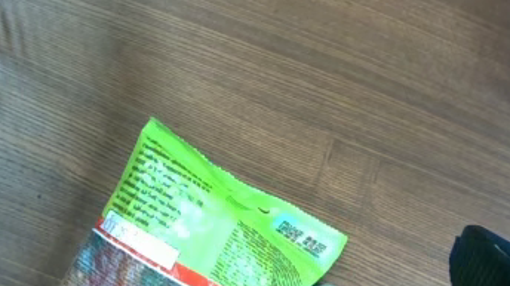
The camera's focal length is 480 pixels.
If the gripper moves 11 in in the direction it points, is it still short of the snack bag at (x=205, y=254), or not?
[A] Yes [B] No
[B] No
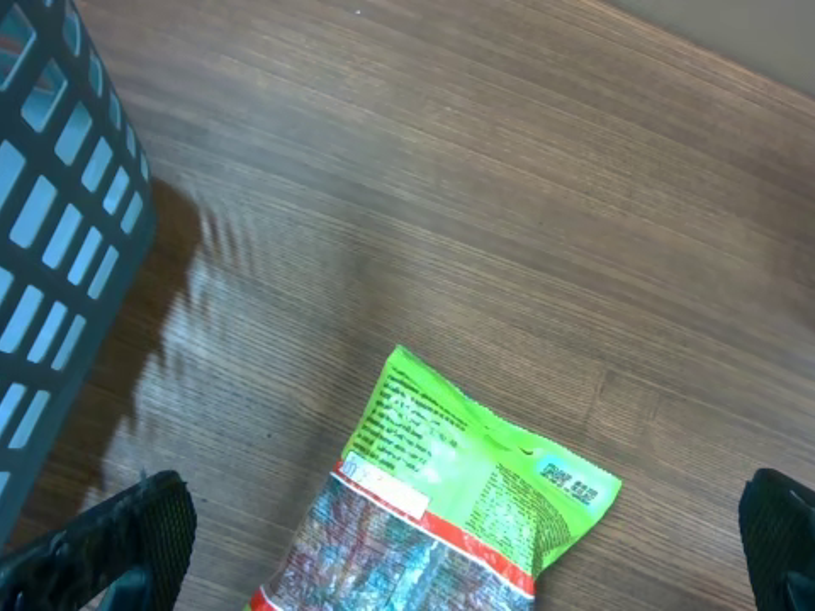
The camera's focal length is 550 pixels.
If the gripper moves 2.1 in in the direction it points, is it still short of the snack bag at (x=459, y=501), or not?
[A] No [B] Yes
[B] Yes
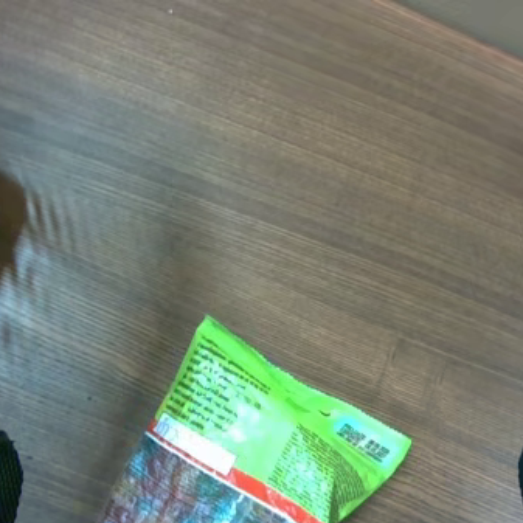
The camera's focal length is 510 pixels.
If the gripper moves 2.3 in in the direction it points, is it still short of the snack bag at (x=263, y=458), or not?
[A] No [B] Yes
[B] Yes
